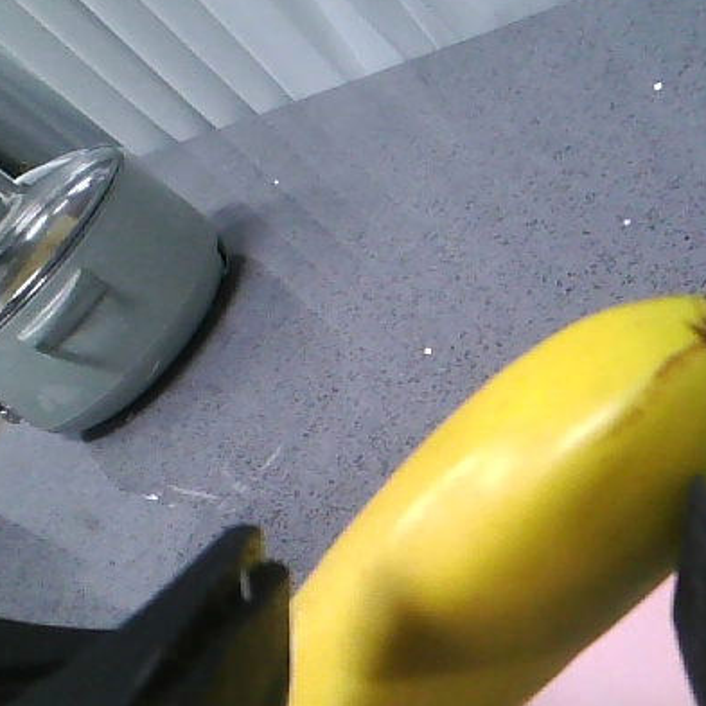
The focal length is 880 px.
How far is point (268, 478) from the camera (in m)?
0.58
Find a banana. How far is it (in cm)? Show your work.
Location: (520, 532)
Opposite edges: (419, 448), (598, 635)
Span in pixels = √((598 - 419)² + (635 - 448)²) = 259 px
Physical span ≈ 3.7 cm
Depth = focal length · physical span / span in pixels = 880 · 3.7 / 259 = 12.6 cm
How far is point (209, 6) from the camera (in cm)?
94.8
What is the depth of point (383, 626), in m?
0.13
